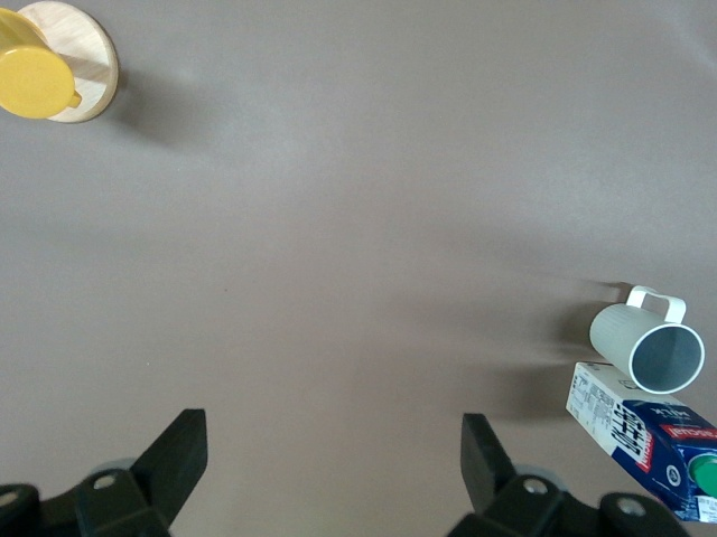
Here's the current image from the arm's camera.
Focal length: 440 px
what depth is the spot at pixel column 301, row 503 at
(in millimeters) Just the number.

633

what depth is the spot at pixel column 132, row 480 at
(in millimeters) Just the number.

106

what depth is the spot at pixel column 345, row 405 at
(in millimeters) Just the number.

601

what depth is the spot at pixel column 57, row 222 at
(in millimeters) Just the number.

556

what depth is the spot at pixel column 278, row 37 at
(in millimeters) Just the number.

508

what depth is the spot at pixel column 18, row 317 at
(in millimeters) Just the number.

583

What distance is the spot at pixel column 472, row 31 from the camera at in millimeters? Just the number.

503

